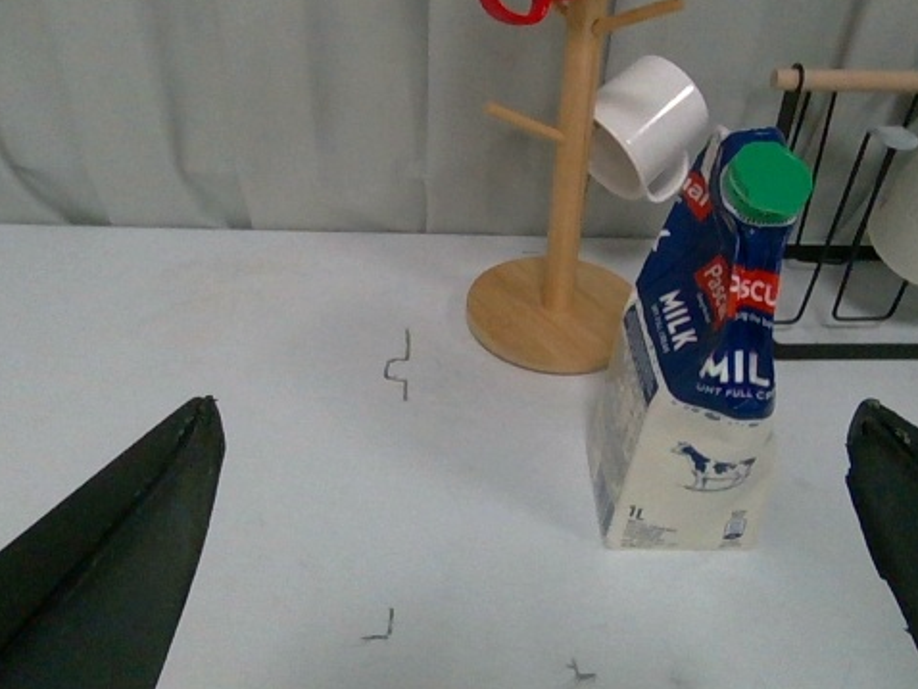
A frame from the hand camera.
Measure the gap from the fingertips to the wooden mug tree located at (548,313). A rough figure will do.

Measured from the fingertips, the wooden mug tree located at (548,313) is 0.43 m away.

How far ahead, along the approach direction, is the green cap located at (769,183) from the gripper fingers? A rough figure will do.

Moving straight along its axis, the tool tip reaches the level of the green cap located at (769,183) after 0.18 m.

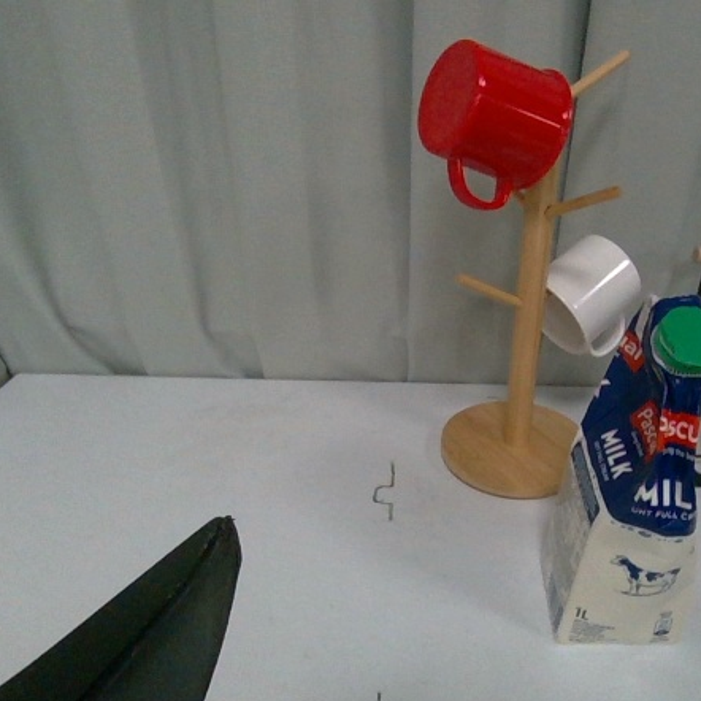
Measure the gap from the fingertips to the cup located at (494,111). A rough figure will do.

Measured from the fingertips, the cup located at (494,111) is 0.31 m away.

How far ahead, along the approach direction, is the green cap located at (690,340) from the gripper fingers? A rough figure will do.

Moving straight along its axis, the tool tip reaches the level of the green cap located at (690,340) after 0.18 m.

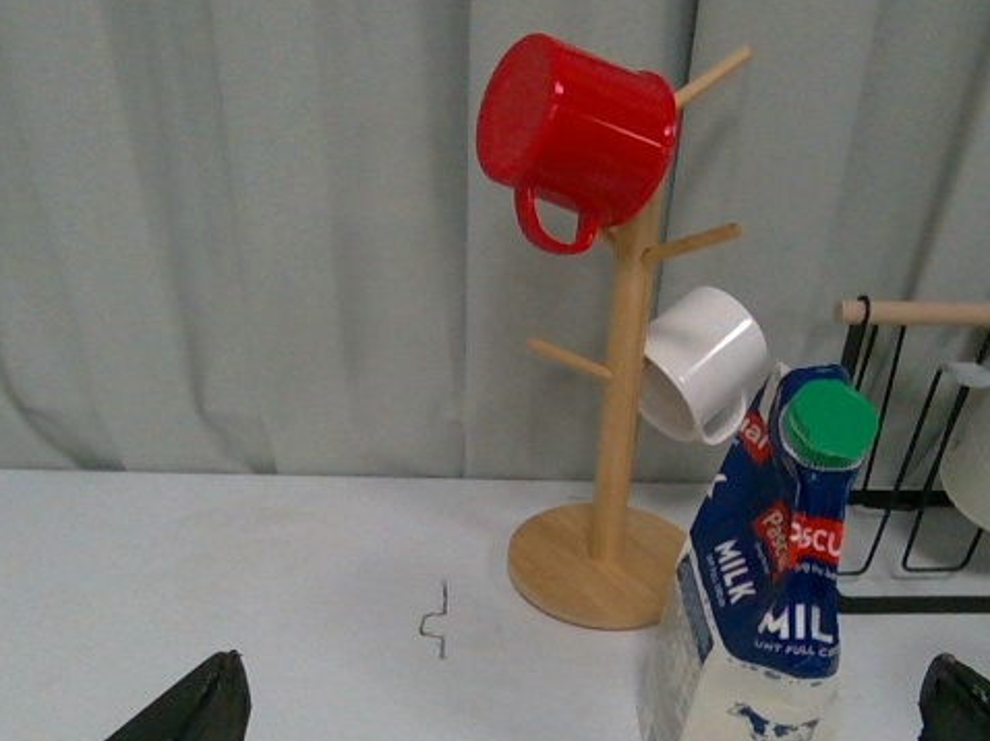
Measure the gap from the fingertips to the wooden mug tree located at (591,566). A rough figure will do.

Measured from the fingertips, the wooden mug tree located at (591,566) is 0.43 m away.

How far ahead, along the approach direction, is the green cap located at (831,423) from the gripper fingers? A rough figure will do.

Moving straight along its axis, the tool tip reaches the level of the green cap located at (831,423) after 0.18 m.

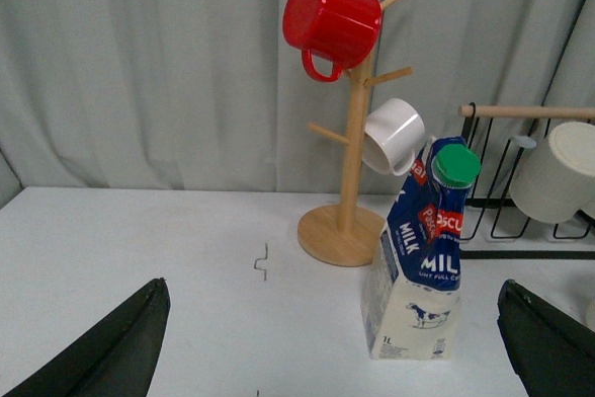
Measure the gap from the fingertips to the wooden mug tree located at (340,234). A rough figure will do.

Measured from the fingertips, the wooden mug tree located at (340,234) is 0.43 m away.

How far ahead, along the approach direction, is the green cap located at (456,165) from the gripper fingers? A rough figure will do.

Moving straight along its axis, the tool tip reaches the level of the green cap located at (456,165) after 0.18 m.

